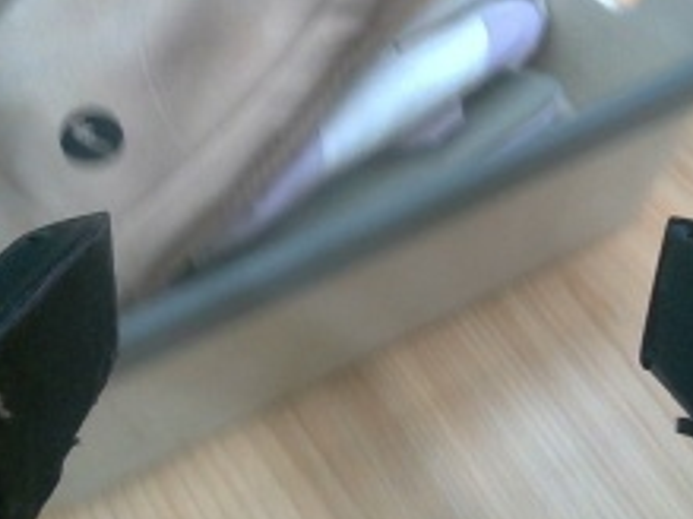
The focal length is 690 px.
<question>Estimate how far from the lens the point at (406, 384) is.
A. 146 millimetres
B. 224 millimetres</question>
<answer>B</answer>
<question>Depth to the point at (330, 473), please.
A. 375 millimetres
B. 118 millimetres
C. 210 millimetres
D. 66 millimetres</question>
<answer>C</answer>
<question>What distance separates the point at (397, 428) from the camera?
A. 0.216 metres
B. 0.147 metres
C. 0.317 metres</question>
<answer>A</answer>
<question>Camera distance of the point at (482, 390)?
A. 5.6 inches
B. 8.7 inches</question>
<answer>B</answer>
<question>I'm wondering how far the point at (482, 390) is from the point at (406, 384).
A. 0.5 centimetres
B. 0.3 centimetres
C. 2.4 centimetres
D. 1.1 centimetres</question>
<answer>C</answer>
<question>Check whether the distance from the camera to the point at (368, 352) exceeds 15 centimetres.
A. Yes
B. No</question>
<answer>A</answer>
